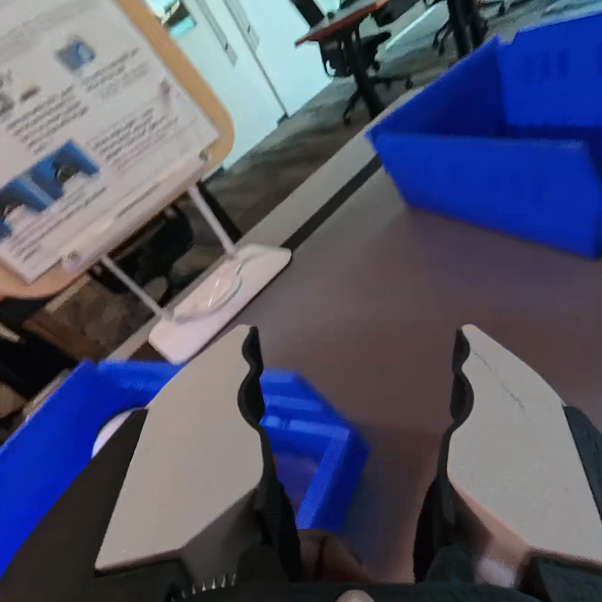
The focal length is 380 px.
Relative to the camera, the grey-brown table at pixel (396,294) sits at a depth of 381 millimeters.
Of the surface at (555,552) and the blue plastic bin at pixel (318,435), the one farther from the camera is the blue plastic bin at pixel (318,435).
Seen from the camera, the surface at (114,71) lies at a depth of 498 millimeters.
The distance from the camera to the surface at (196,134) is 530 millimeters.
